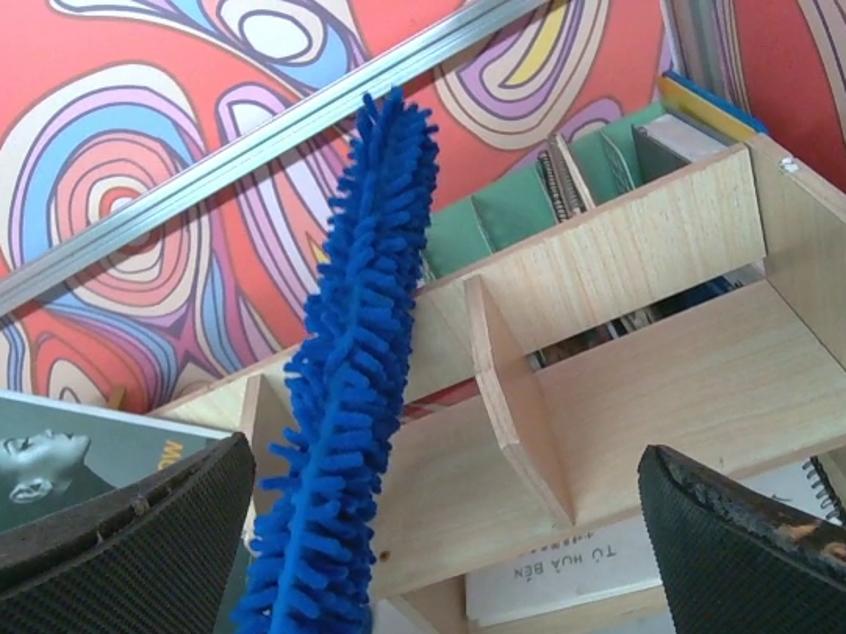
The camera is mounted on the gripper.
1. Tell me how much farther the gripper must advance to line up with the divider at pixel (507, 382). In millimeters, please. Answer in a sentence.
In the gripper's forward direction, the gap from the tips to the divider at pixel (507, 382) measures 149 mm.
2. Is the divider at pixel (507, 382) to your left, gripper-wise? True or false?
false
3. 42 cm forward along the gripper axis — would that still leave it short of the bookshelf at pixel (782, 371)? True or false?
false
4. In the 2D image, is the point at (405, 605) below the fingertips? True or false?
True.
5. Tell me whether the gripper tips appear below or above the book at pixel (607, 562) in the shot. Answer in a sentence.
The gripper tips appear above the book at pixel (607, 562) in the shot.
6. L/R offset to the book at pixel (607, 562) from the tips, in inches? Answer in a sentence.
The lateral shift required before the jaws line up with the book at pixel (607, 562) is 4.7 in right.
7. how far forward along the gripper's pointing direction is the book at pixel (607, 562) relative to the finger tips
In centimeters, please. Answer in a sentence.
The fingertips would draw even with the book at pixel (607, 562) after a forward move of 11.6 cm.
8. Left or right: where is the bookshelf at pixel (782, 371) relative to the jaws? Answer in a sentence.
To center on the bookshelf at pixel (782, 371), the arm must translate right.
